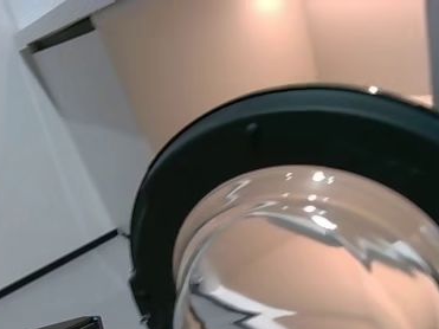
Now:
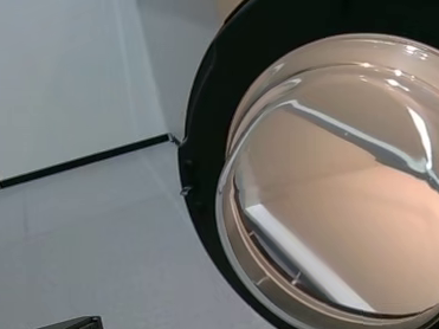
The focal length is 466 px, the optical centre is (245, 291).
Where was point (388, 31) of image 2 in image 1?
[297, 162]
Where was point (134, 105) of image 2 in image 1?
[80, 209]
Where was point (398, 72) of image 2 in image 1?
[312, 197]
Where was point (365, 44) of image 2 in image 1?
[279, 176]
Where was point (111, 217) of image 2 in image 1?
hidden
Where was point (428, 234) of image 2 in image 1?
[378, 328]
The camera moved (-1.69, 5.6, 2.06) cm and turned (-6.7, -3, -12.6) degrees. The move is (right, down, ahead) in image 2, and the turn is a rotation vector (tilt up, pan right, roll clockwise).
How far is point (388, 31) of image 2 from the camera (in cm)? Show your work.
In image 1: (297, 162)
Lens distortion: too large to triangulate
Depth ≈ 32.1 cm
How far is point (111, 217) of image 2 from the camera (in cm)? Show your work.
In image 1: hidden, so can't triangulate
Depth ≈ 128.9 cm
